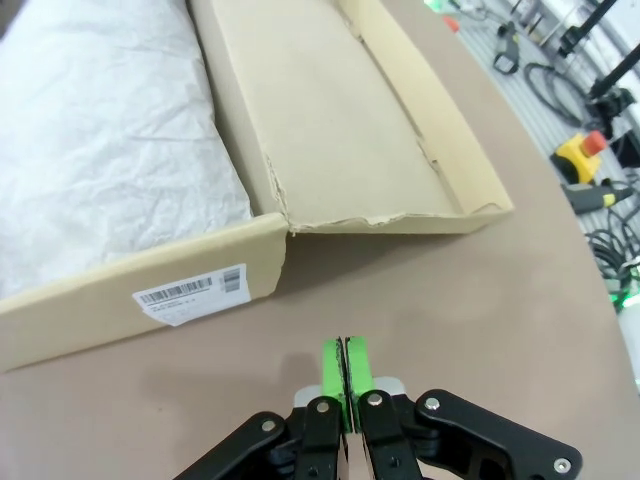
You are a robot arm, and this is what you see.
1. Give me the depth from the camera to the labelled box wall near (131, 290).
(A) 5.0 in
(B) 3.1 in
A
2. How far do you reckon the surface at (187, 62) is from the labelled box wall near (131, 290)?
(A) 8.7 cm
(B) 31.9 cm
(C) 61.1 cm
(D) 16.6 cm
D
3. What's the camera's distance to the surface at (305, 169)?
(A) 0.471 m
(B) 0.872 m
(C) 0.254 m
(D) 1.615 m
C
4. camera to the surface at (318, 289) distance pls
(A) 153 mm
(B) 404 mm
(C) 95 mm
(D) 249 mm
D
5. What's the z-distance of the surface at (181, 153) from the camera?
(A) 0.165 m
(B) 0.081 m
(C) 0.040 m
A
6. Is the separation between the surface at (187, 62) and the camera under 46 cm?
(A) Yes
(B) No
A
